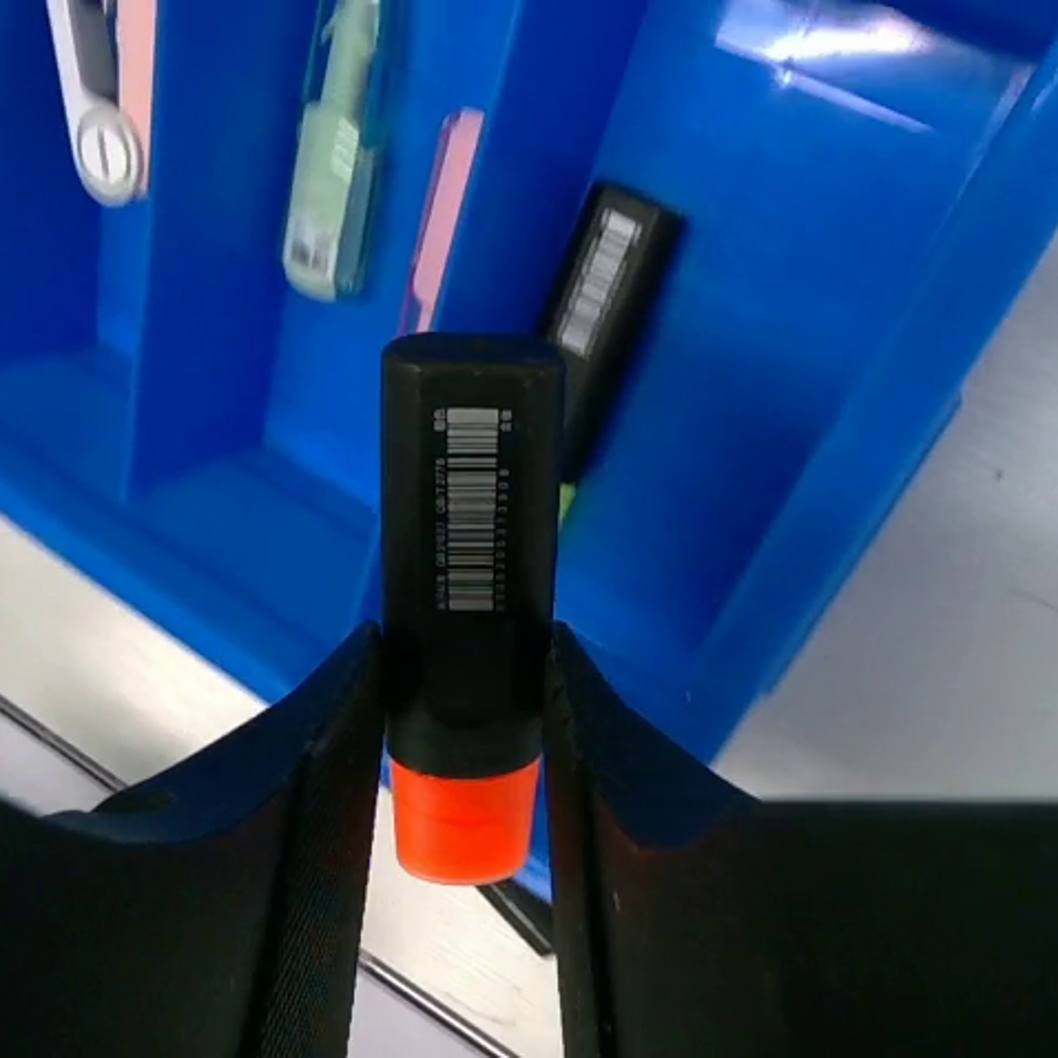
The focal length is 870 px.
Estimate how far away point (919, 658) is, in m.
0.223
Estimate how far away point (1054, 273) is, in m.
0.178
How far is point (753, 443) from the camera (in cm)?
21.7
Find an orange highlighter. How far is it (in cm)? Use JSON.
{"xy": [472, 403], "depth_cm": 12.0}
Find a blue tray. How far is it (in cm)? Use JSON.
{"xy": [826, 142], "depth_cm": 18.4}
